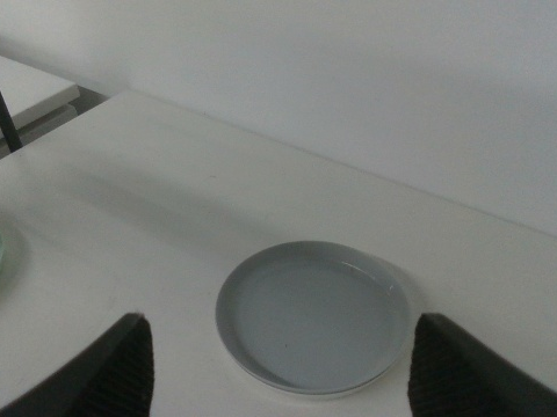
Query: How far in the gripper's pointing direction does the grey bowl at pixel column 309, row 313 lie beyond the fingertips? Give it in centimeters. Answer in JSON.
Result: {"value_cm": 34.8}
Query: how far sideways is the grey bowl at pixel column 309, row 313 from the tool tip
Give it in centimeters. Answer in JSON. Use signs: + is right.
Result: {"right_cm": 4.3}
